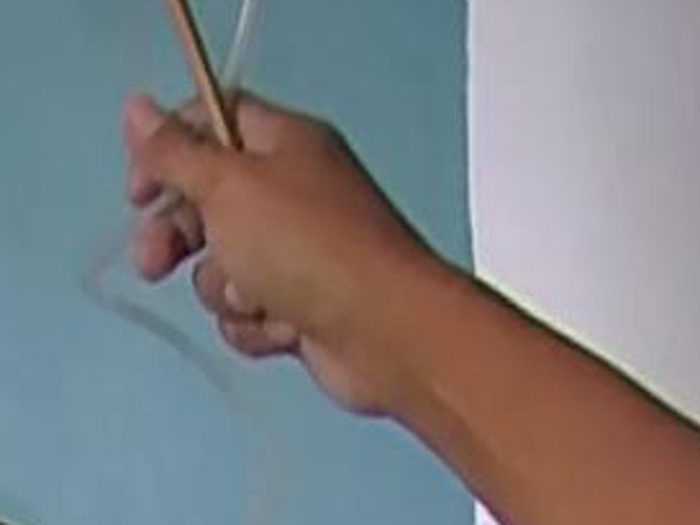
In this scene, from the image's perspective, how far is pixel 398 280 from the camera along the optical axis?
536mm

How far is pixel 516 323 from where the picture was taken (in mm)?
525

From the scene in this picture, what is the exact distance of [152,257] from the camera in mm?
605

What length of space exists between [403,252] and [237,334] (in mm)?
85

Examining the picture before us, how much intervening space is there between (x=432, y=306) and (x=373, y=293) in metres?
0.019

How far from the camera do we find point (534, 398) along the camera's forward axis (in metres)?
0.511

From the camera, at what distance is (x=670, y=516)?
47.2 centimetres

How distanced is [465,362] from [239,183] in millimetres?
103

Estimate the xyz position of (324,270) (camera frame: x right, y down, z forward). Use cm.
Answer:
(-0.8, 0.3, 54.1)

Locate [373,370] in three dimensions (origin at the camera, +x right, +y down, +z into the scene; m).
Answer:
(0.007, 0.035, 0.541)

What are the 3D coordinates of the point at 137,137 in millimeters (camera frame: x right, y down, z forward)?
(-78, -46, 617)

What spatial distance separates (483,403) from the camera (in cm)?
51.3

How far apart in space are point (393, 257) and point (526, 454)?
0.081 m

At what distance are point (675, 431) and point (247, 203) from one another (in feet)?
0.523

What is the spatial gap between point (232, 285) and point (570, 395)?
13.3cm

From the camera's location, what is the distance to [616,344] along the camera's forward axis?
2066 millimetres

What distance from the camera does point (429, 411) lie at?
530mm

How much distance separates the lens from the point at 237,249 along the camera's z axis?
1.878 ft
